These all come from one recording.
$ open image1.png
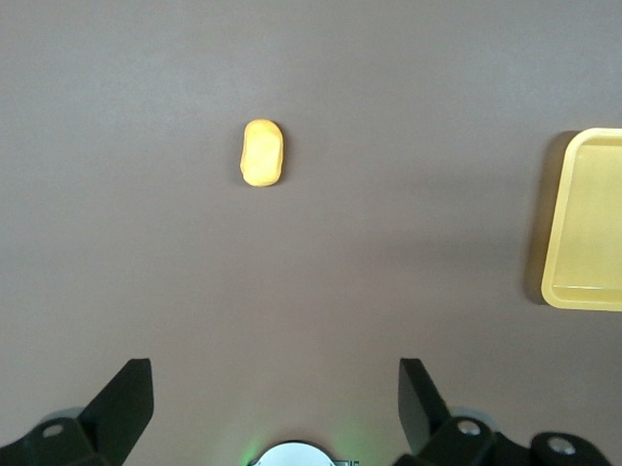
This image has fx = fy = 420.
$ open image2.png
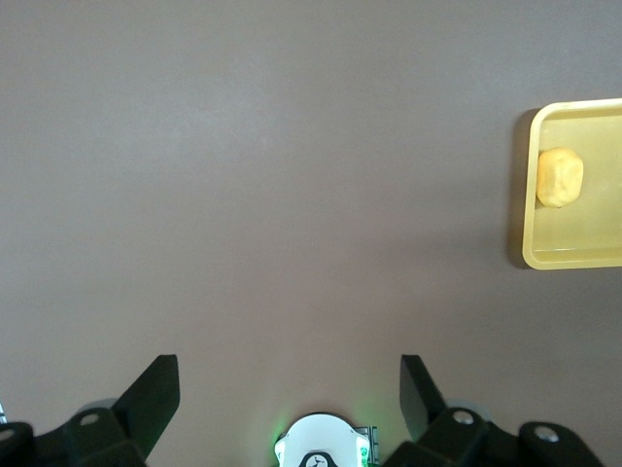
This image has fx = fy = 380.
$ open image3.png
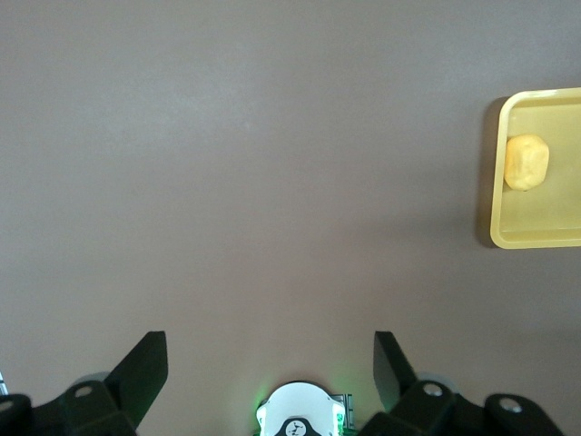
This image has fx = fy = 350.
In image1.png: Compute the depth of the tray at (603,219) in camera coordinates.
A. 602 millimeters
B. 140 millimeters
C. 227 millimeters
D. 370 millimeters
A. 602 millimeters
